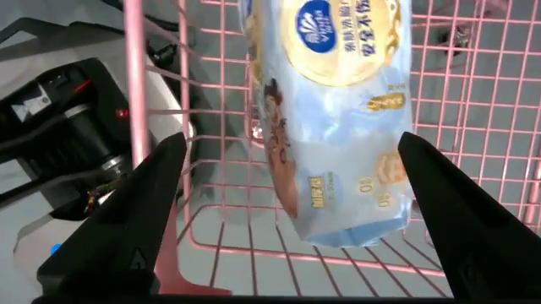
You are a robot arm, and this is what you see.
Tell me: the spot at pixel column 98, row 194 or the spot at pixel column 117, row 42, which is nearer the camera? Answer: the spot at pixel column 117, row 42
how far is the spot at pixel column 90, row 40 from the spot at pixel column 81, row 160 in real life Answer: 29.3 cm
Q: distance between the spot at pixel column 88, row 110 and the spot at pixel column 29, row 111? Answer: 15.0 cm
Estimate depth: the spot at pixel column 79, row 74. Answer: 61.5 cm
